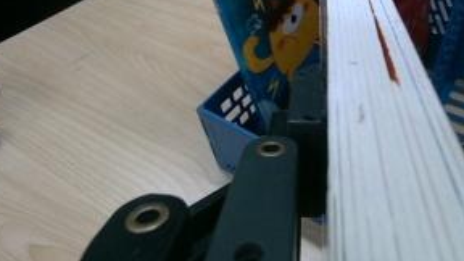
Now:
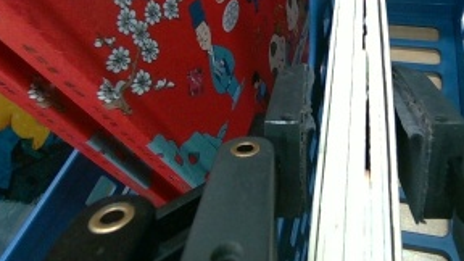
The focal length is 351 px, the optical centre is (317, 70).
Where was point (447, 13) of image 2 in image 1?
out of view
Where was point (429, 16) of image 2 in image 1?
out of view
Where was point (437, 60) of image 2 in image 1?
out of view
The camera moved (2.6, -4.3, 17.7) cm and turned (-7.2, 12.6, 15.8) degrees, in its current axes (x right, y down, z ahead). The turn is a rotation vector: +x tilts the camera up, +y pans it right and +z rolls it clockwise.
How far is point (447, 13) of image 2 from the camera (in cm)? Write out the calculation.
Match in image 1: out of view, so can't triangulate
Estimated depth ≈ 27.2 cm
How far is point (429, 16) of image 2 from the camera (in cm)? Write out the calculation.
Match in image 1: out of view, so can't triangulate
Estimated depth ≈ 27.7 cm
